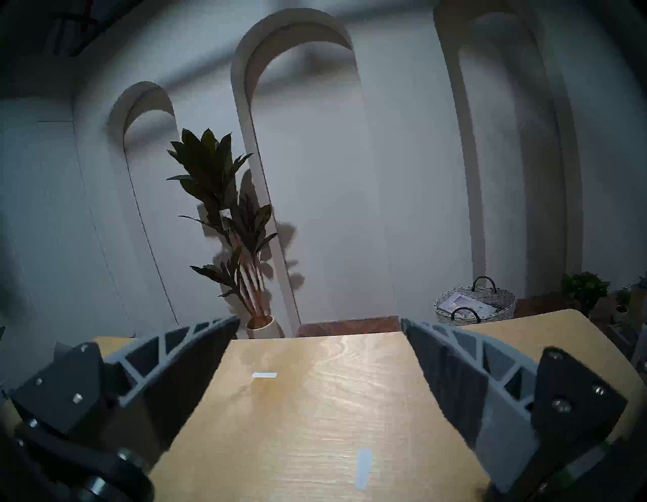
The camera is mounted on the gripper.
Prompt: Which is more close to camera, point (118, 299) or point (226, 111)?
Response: Point (226, 111)

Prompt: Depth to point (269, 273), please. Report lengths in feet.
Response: 5.8 ft

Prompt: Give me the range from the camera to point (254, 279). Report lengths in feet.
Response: 5.8 ft

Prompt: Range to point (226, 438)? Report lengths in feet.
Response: 0.9 ft

